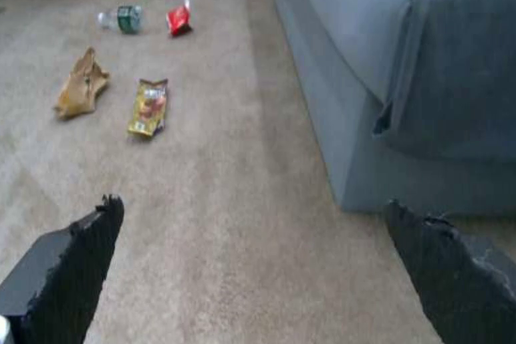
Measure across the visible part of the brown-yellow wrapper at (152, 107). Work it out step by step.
Physical size ≈ 7.9 cm
Opposite edges: (134, 103), (165, 111)
Size in the image = √((165 − 134)² + (111 − 103)²) = 32 px
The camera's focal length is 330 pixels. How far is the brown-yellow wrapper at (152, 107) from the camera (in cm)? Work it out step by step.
Distance from the camera = focal length × physical size / size in the image = 330 × 7.9 / 32 = 81.5 cm
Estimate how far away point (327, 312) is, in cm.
45.1
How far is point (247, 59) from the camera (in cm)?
99.4
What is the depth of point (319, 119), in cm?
68.1
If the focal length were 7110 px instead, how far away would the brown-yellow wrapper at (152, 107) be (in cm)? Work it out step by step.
Distance from the camera = focal length × physical size / size in the image = 7110 × 7.9 / 32 = 1755.3 cm
